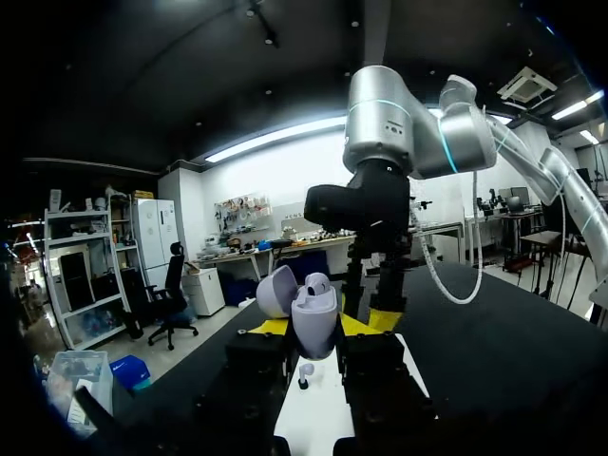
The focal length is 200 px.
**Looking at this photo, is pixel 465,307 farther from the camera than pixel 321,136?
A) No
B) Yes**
A

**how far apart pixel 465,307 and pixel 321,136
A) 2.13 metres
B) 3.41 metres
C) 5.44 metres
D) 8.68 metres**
B

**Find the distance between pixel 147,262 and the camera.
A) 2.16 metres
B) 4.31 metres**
A

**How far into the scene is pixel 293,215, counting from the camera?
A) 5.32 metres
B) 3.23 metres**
B

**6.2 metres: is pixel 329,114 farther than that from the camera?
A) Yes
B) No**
B

